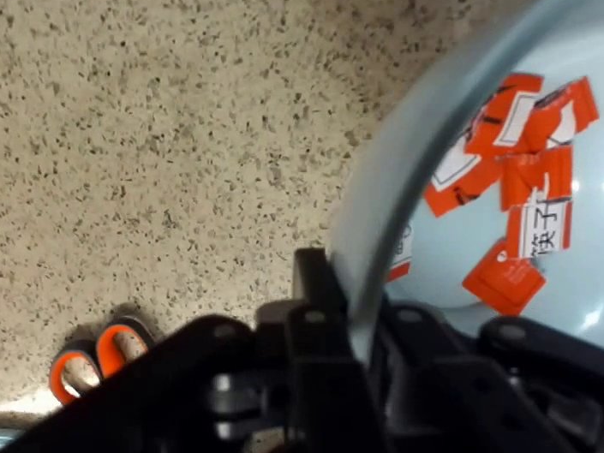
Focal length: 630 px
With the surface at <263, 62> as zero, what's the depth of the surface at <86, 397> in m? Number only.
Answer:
-0.237
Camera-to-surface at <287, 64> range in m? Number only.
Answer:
0.336
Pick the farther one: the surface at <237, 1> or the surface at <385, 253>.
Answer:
surface at <237, 1>
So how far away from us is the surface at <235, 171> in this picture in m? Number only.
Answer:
0.350
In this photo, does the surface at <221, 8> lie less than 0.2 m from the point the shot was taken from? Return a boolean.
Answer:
False
